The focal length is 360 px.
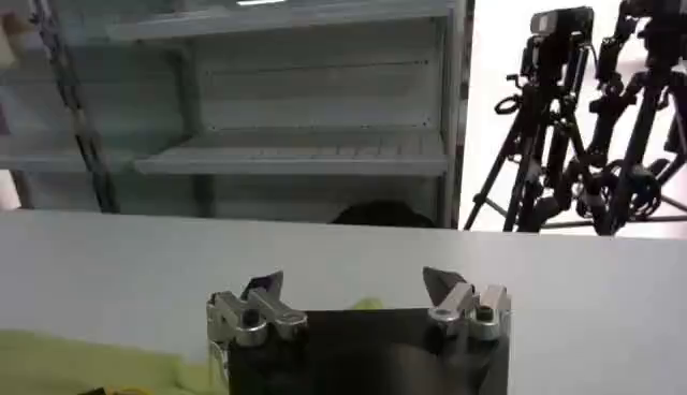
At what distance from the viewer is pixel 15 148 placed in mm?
1300

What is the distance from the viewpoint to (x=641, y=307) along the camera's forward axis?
295mm

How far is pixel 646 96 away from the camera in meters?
0.894

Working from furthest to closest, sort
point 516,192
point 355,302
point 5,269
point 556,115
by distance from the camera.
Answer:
point 516,192
point 556,115
point 5,269
point 355,302

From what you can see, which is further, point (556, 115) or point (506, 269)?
point (556, 115)

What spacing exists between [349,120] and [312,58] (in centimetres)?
24.0

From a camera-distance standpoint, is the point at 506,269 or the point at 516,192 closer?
the point at 506,269

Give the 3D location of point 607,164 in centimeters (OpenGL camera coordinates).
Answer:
(70.8, 10.8, -96.0)

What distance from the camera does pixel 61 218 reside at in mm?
535

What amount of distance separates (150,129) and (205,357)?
3.531ft

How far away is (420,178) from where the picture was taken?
124.7cm

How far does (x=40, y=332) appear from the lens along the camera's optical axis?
0.307 m

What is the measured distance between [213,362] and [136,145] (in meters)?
1.030

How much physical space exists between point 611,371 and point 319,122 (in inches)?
45.24

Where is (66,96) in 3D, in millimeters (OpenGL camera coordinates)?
(-714, 274, -890)

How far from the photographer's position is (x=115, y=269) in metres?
0.393

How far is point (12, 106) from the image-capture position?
1502 mm

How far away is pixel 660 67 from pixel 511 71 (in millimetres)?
368

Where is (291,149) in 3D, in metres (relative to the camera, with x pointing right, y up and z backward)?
(-0.169, 0.163, -1.067)

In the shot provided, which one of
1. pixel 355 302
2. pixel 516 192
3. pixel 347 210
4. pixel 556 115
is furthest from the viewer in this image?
pixel 347 210

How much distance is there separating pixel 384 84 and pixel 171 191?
823 millimetres

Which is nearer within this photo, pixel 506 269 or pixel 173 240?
pixel 506 269

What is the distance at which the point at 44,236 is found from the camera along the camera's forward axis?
0.479 meters
